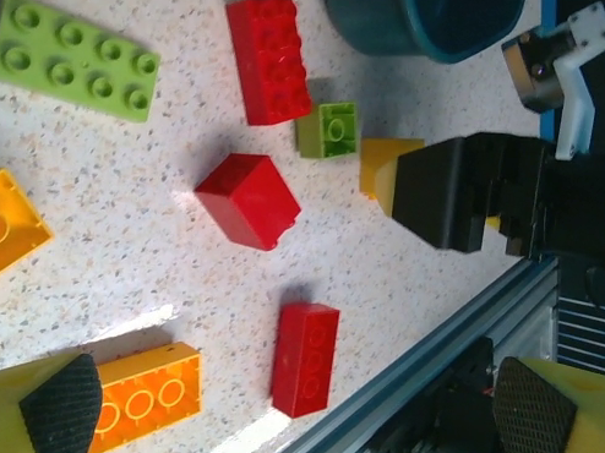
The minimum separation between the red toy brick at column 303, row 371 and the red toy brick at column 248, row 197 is 58 mm.
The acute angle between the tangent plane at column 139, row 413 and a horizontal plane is 1 degree.
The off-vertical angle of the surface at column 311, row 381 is 85 degrees.
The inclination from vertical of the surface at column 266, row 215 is 90 degrees.
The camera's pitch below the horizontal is 45 degrees.
